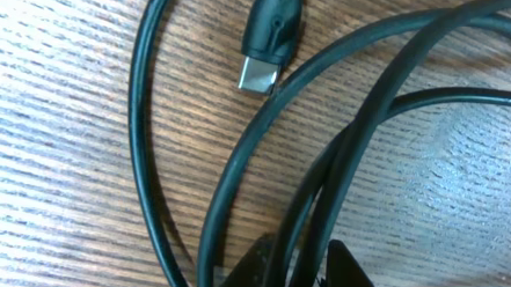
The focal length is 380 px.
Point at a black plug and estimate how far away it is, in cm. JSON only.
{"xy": [274, 20], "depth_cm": 7.8}
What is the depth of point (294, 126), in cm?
9.1
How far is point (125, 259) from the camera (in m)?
0.09
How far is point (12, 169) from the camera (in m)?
0.08
